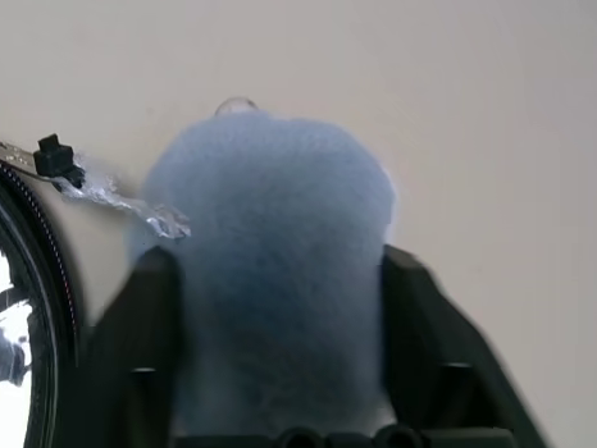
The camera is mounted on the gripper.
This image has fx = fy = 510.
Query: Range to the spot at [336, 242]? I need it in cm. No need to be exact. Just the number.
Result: 12
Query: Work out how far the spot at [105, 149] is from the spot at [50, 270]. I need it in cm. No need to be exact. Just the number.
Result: 4
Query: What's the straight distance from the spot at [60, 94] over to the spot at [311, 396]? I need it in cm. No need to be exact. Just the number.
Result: 13
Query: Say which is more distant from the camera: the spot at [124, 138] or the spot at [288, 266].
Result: spot at [124, 138]
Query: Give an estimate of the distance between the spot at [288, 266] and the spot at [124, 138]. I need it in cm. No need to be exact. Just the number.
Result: 9
